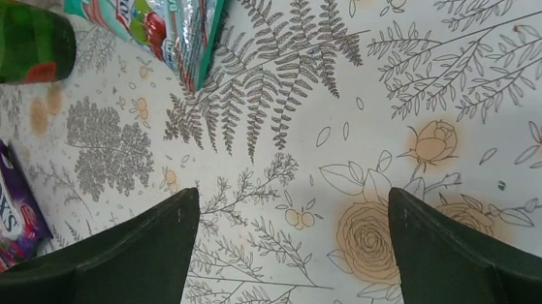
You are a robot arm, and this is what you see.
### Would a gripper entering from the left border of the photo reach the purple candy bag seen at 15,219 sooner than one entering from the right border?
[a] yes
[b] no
[a] yes

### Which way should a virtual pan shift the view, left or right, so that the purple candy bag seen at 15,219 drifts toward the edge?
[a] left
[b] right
[b] right

